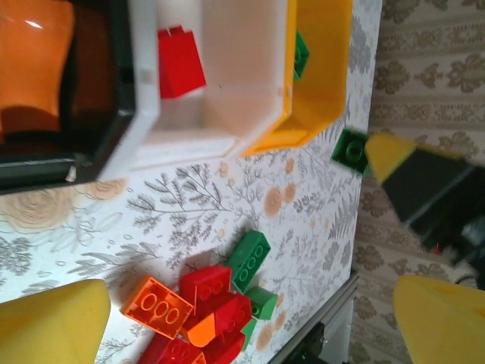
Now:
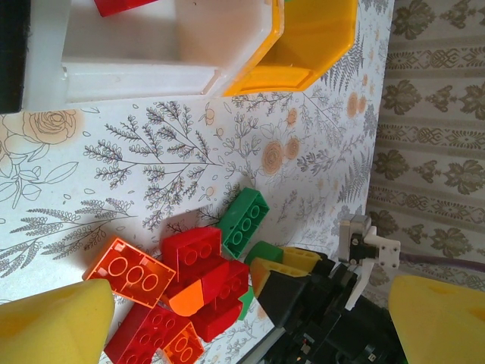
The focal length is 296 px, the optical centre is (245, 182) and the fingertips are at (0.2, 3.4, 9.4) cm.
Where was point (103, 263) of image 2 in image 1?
[137, 300]
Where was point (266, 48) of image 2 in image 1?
[277, 125]
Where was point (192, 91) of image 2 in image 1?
[215, 155]
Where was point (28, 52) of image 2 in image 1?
[118, 146]
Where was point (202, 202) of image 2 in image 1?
[214, 243]
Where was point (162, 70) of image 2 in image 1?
[198, 144]
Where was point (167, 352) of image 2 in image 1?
out of view
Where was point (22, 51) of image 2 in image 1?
[114, 145]
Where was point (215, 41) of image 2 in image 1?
[236, 117]
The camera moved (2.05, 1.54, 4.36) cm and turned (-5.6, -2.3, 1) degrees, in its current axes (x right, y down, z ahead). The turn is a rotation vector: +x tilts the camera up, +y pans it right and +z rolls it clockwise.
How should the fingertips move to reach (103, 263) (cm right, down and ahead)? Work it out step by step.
Match in image 1: (137, 300)
Lens distortion: small
Corrected for the turn = (137, 300) rotated by (5.6, 2.3, -1) degrees = (155, 268)
Shift in x = 155 - 103 = 52 px
Pixels from centre = 155 - 245 = -90 px
Depth = (focal length × move right - pixels from centre × move ahead) / shift = (296 × 2.05 - (-90) × 4.36) / 52 = (606.8 - (-392.4)) / 52 = 999.2 / 52 = 19.2 cm
Right of the camera = (x - centre x) × depth / focal length = (103 - 245) × 19.2 / 296 = -9.2 cm
Down from the camera = (y - centre y) × depth / focal length = (263 - 182) × 19.2 / 296 = 5.3 cm
Offset = (right, down, depth) - fingertips = (-9.2, 5.3, 19.2) - (0.2, 3.4, 9.4) = (-9.4, 1.9, 9.8) cm
Between the fingers? no
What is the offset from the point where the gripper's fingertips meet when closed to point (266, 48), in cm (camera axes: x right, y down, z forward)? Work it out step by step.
Match in image 1: (277, 125)
Lens distortion: small
Corrected for the turn = (277, 125) rotated by (5.6, 2.3, -1) degrees = (289, 93)
Shift in y = 93 - 48 = 45 px
Pixels from centre = 93 - 182 = -89 px
Depth = (focal length × move down - pixels from centre × move ahead) / shift = (296 × 1.54 - (-89) × 4.36) / 45 = (455.84 - (-388.04)) / 45 = 843.88 / 45 = 18.8 cm
Right of the camera = (x - centre x) × depth / focal length = (266 - 245) × 18.8 / 296 = 1.3 cm
Down from the camera = (y - centre y) × depth / focal length = (48 - 182) × 18.8 / 296 = -8.5 cm
Offset = (right, down, depth) - fingertips = (1.3, -8.5, 18.8) - (0.2, 3.4, 9.4) = (1.1, -11.9, 9.4) cm
Between the fingers? no
